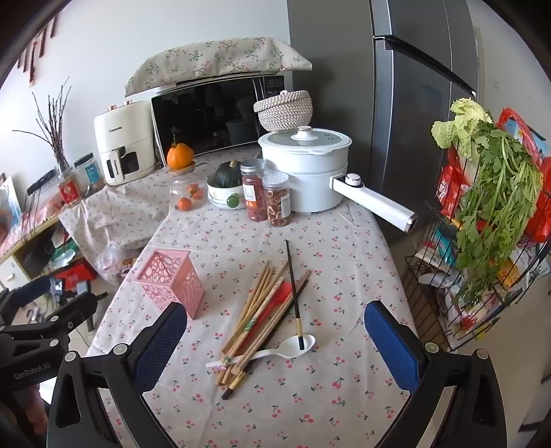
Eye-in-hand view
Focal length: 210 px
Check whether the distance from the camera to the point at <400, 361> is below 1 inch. Nope.
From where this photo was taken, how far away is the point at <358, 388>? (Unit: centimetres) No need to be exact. 22 centimetres.
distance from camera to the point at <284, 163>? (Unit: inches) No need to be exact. 18 inches.
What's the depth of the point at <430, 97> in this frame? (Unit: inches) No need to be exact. 18 inches.
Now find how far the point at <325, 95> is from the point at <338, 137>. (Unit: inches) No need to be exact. 14 inches.
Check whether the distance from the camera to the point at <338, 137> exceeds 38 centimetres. Yep.
